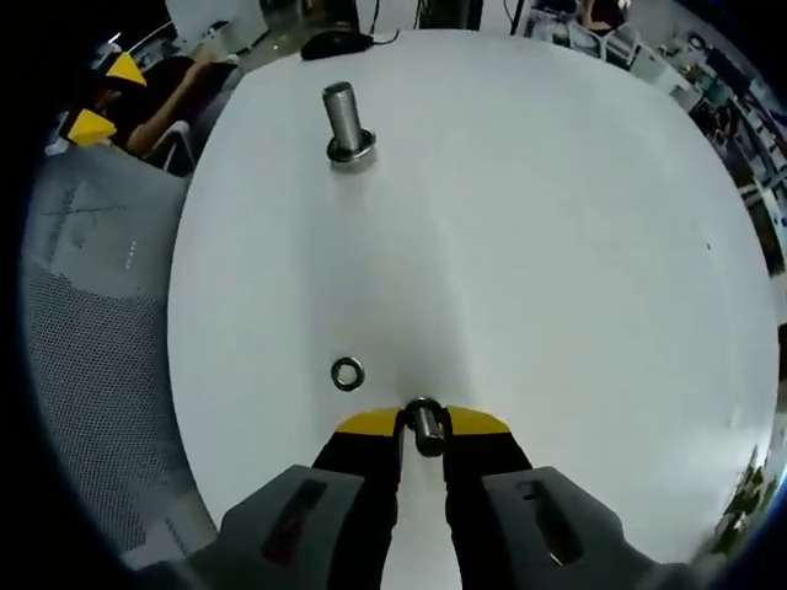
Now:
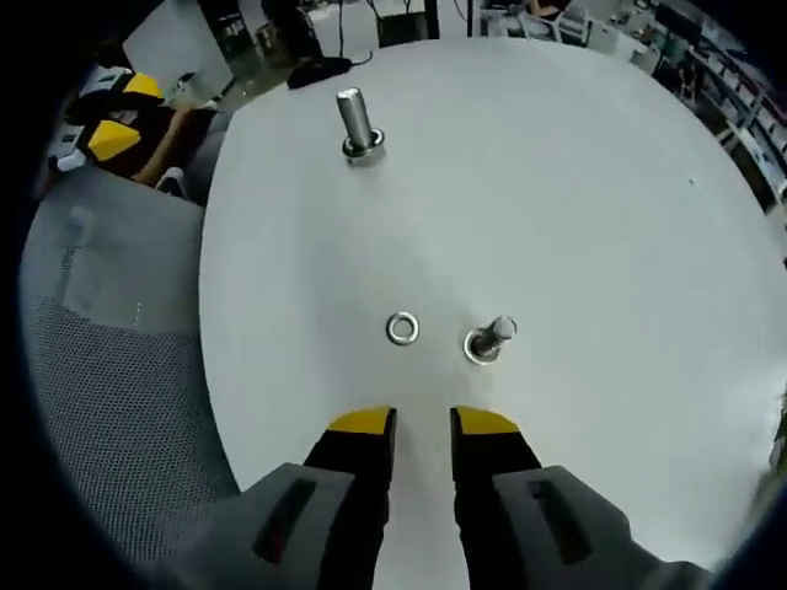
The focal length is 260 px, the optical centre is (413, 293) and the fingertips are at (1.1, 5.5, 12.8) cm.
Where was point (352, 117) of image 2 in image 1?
[339, 118]
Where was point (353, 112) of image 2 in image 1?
[341, 112]
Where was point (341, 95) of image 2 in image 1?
[329, 93]
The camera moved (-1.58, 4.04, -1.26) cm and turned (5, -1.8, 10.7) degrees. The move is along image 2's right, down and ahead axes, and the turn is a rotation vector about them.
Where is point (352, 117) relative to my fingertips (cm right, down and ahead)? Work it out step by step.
Match in image 1: (339, 118)
Lens distortion: too large to triangulate
Depth by eye ≈ 15.5 cm
Right of the camera ≈ -4.5 cm
Down from the camera ≈ -13.0 cm
From the fingertips = (right, down, depth) - fingertips = (-4.5, -13.0, 15.5) - (1.1, 5.5, 12.8) = (-5.6, -18.5, 2.7) cm
Would closing now pinch that exact spot? no
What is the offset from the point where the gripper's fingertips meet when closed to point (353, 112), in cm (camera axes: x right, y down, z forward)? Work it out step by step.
Match in image 1: (341, 112)
Lens distortion: too large to triangulate
Depth by eye ≈ 15.1 cm
Right of the camera ≈ -4.3 cm
Down from the camera ≈ -13.1 cm
From the fingertips = (right, down, depth) - fingertips = (-4.3, -13.1, 15.1) - (1.1, 5.5, 12.8) = (-5.4, -18.6, 2.3) cm
Would closing now pinch that exact spot? no
